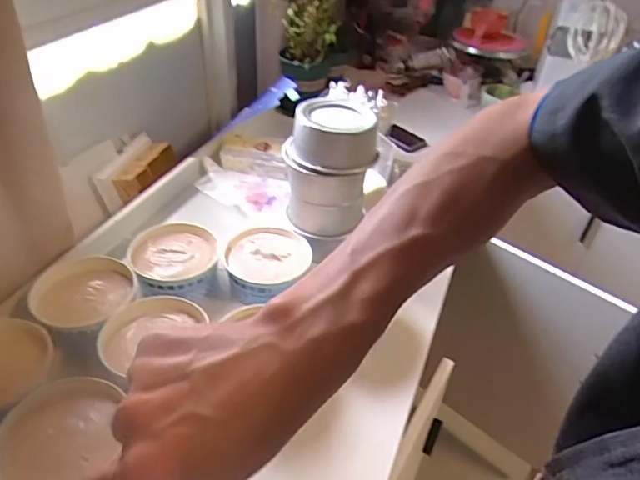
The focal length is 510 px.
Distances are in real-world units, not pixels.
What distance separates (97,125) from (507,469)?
57.70 inches

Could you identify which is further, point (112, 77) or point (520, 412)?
point (520, 412)

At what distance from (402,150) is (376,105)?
6.65 inches

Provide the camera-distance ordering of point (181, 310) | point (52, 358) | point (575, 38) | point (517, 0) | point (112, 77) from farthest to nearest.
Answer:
point (517, 0), point (575, 38), point (112, 77), point (181, 310), point (52, 358)

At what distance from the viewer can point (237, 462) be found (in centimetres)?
25.7

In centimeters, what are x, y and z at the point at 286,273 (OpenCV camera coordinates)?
(-5.9, 5.9, 89.3)

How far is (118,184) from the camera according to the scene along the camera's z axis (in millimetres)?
1158

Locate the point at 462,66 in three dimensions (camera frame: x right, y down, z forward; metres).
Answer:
(0.490, -0.596, 1.741)

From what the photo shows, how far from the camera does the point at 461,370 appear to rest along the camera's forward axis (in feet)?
4.599

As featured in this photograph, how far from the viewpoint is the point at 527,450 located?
1503 millimetres

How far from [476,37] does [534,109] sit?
1715 mm

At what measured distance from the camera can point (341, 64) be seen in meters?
1.623

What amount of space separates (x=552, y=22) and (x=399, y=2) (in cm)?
54.8

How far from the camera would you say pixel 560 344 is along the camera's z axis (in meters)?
1.484

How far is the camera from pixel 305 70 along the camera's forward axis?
1.424 m

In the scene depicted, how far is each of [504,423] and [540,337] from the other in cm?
27.4

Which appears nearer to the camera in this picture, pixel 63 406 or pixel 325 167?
pixel 63 406

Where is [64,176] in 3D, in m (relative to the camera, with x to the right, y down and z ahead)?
(-0.552, -0.138, 1.097)

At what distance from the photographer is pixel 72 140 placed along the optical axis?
3.858 feet

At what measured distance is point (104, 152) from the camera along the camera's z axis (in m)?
1.226

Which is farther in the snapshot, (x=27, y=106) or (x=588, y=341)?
(x=588, y=341)

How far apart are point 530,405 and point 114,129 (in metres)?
1.364

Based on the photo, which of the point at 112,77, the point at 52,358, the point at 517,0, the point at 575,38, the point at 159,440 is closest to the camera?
the point at 159,440
